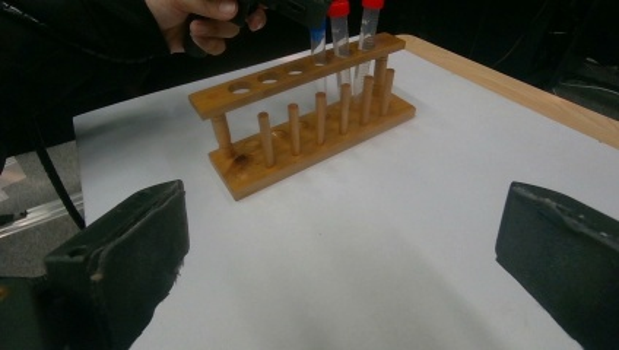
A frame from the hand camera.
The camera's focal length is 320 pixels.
From where the picture was taken, the surface at (260,274) is about 24.7 cm away.
Taking depth into account, the surface at (19,269) and the surface at (260,274) are 113.1 cm apart.
Comparing how far the surface at (19,269) and the surface at (486,124) are from the camera, the nearer is the surface at (486,124).
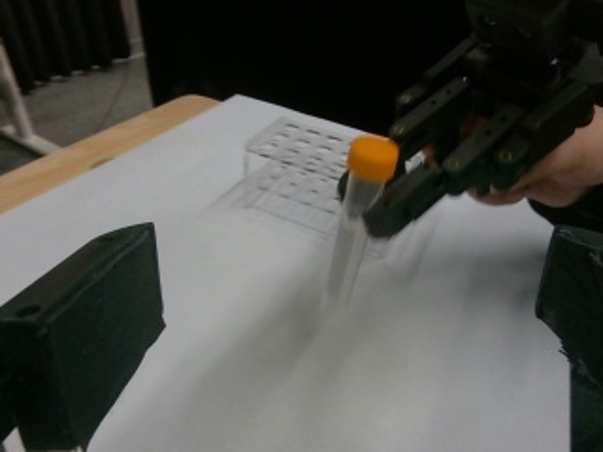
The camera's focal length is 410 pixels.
From where the picture was taken, the surface at (89,49) is about 228.7 cm away.
Taking depth into account, the surface at (89,49) and the surface at (415,136) are 258.7 cm apart.
Comparing how far the surface at (596,198) and the surface at (532,113) are from the camera, the nearer is the surface at (532,113).
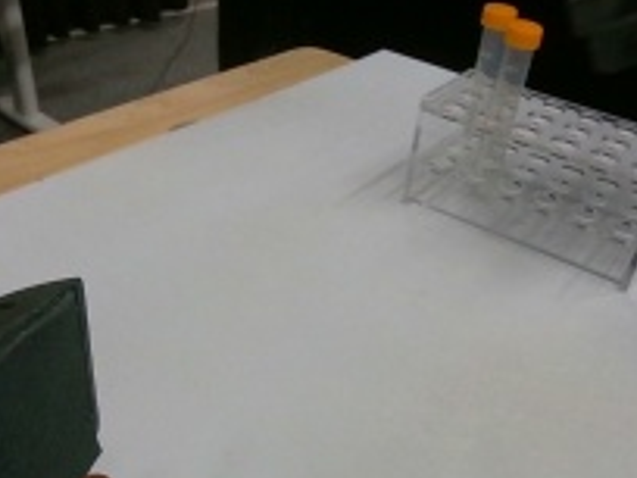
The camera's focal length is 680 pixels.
From where the picture was taken, the surface at (619,179) is about 37.1 cm away.
Taking depth into account, the surface at (132,445) and the surface at (23,217) are 19.1 cm apart.
Comparing how far the surface at (541,332) and the surface at (67,67) are from the camera, the nearer is the surface at (541,332).
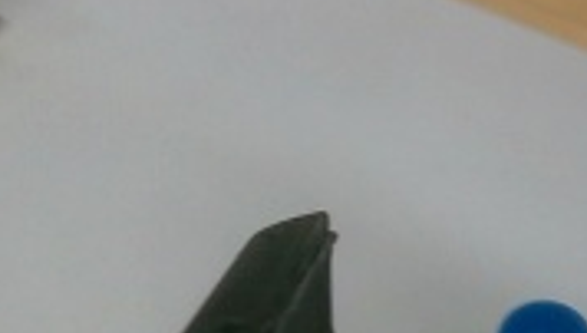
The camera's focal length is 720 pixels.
From where the picture was taken, the surface at (24,117) is about 33.7 cm away.
Taking depth into account, the surface at (460,146) and the surface at (506,87) are 4.0 cm apart.
Comparing how far the surface at (403,70) and the surface at (562,275) are from the camera, the nearer is the surface at (562,275).
